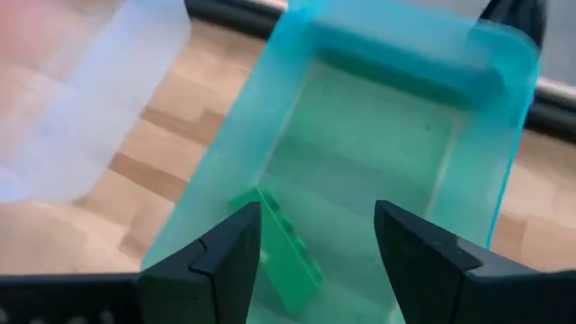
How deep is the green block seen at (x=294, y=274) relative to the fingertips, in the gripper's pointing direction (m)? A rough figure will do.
0.02 meters
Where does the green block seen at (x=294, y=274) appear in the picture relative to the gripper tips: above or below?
below
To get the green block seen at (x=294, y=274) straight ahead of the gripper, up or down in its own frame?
down
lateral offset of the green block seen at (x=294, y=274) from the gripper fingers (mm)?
10 millimeters left
